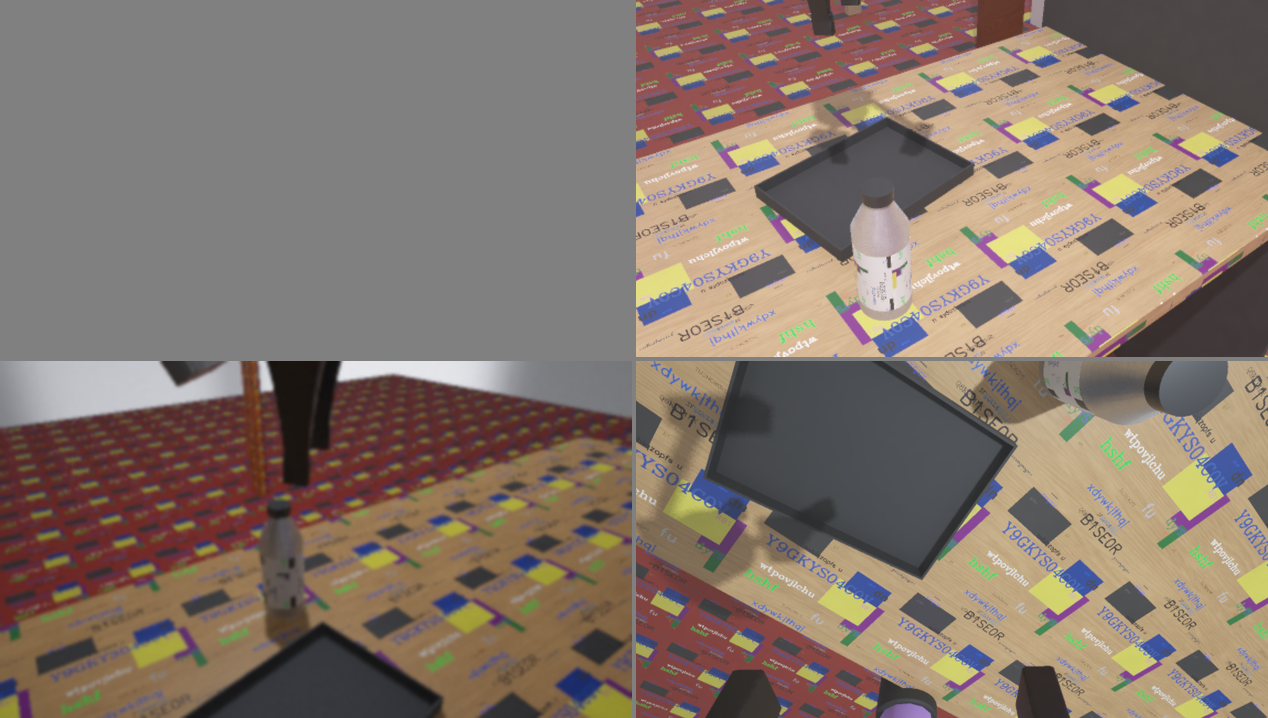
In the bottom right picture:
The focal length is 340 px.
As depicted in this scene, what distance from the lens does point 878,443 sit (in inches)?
12.18

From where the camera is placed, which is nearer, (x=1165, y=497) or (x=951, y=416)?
(x=951, y=416)

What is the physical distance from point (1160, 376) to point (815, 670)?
1.592 meters

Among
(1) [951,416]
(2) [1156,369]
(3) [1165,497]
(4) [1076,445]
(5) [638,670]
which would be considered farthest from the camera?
(5) [638,670]

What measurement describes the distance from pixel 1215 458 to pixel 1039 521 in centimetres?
17.8

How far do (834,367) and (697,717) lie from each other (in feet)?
6.418

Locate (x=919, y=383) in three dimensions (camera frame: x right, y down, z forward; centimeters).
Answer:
(-2.6, -12.6, 27.2)

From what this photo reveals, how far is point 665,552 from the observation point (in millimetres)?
357

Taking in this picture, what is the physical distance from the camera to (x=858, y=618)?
417mm

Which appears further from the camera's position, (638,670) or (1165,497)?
(638,670)

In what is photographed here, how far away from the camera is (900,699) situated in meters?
0.472

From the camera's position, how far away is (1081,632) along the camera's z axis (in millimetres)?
449

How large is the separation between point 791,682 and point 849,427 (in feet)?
4.966

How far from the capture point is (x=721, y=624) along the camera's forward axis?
1293mm

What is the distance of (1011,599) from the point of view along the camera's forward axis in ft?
1.361

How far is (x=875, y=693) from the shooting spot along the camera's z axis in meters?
1.541

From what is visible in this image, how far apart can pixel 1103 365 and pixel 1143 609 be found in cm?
34.6

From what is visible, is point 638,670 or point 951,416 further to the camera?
point 638,670

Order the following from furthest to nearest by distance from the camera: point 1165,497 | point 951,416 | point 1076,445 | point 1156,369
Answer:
point 1165,497
point 1076,445
point 951,416
point 1156,369

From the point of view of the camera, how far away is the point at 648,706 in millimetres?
1509

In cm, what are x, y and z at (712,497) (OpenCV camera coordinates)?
(-23.6, -4.1, 33.0)

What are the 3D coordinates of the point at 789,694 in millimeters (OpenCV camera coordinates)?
(-735, 701, 1515)

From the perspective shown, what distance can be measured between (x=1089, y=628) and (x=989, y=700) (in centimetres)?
18.9
